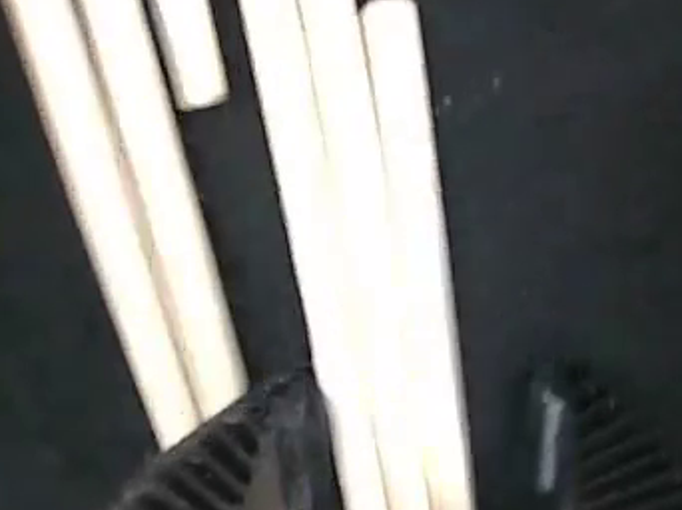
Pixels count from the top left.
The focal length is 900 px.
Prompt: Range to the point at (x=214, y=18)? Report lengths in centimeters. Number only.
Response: 10.1

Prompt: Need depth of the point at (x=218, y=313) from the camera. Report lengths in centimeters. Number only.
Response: 11.1

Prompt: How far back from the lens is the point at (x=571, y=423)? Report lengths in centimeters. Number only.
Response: 10.5

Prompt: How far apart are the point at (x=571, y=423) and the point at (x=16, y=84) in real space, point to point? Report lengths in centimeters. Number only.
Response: 7.4

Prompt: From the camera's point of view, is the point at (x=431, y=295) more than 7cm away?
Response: yes

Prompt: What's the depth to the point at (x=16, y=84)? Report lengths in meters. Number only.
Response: 0.104

